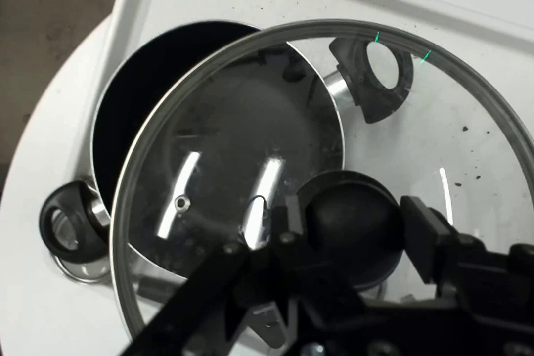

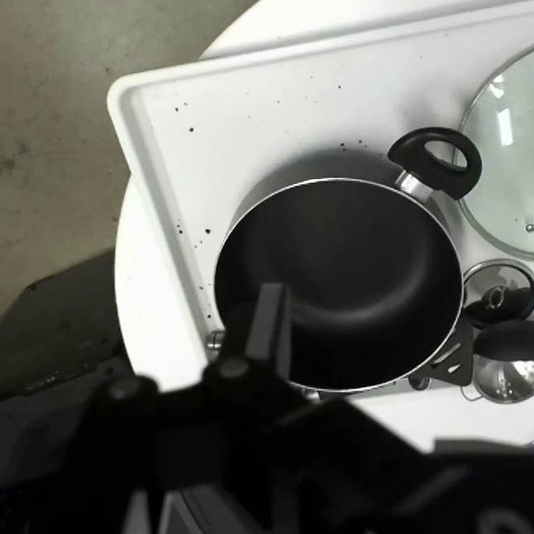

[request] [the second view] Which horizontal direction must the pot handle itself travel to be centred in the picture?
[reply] left
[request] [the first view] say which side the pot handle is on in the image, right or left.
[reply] left
